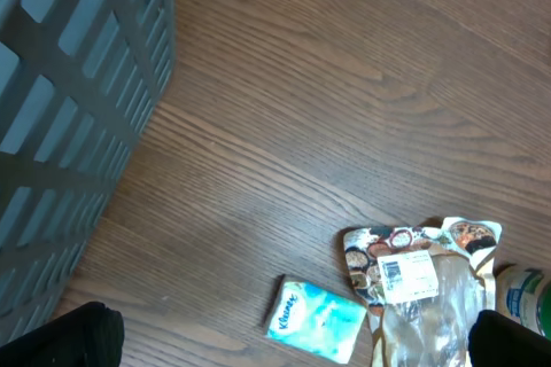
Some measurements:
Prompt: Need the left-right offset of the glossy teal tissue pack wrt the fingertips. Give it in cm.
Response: 2.0 right

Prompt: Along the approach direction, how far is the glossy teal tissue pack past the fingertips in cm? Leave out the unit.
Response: 16.1

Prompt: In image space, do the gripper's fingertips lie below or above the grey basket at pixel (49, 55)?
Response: below

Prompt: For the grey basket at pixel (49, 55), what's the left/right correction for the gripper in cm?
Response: 7.9 left

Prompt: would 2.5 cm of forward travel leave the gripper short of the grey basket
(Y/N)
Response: Y

